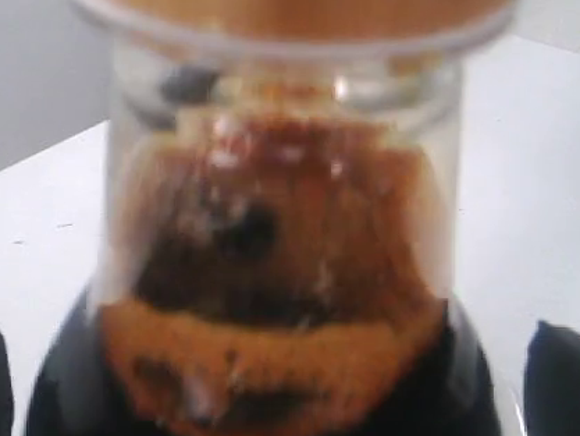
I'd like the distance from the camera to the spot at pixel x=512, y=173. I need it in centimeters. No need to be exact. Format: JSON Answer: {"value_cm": 42}
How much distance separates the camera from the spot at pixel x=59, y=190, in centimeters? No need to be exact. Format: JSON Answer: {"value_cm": 40}
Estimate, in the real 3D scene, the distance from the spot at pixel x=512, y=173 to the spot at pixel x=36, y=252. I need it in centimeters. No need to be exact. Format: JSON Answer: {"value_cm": 28}
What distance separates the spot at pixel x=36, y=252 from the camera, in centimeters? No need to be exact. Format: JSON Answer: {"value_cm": 36}
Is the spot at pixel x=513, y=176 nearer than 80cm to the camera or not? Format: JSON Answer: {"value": true}
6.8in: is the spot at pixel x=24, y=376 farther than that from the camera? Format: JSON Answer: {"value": true}
